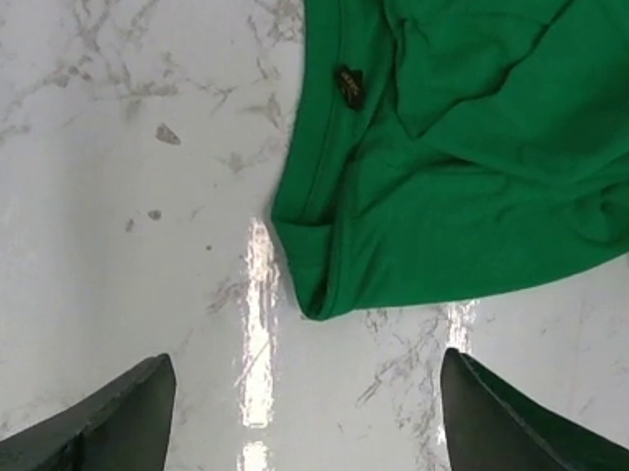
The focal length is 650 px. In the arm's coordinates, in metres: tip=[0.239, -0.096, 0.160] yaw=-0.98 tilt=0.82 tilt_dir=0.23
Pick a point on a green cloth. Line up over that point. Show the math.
Green cloth: at (573, 105)
Spot straight below the gripper: (191, 292)
Gap right in the picture ≈ 0.187 m
Gap up in the picture ≈ 0.087 m
Picture right, in the arm's axes = (cos(yaw), sin(yaw)) = (cos(-0.98), sin(-0.98)) = (0.557, -0.830)
Picture up, in the arm's axes = (-sin(yaw), cos(yaw)) = (0.830, 0.557)
Move = gap right * picture right + gap up * picture up = 0.187 * (0.557, -0.830) + 0.087 * (0.830, 0.557) = (0.176, -0.107) m
Target = tip + move = (0.239, -0.096) + (0.176, -0.107) = (0.415, -0.203) m
Distance to move = sqrt(0.176^2 + (-0.107)^2) = 0.206 m
Lined up before the move (within 0.02 m)? 0.206 >= 0.02, so no
